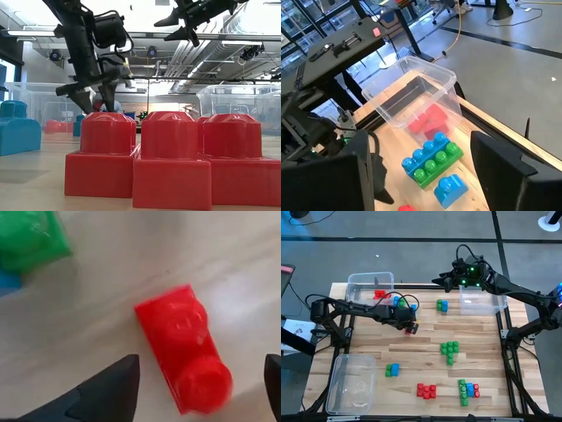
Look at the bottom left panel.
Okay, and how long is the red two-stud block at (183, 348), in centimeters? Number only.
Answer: 5.9
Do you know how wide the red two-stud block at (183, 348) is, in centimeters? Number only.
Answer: 2.8
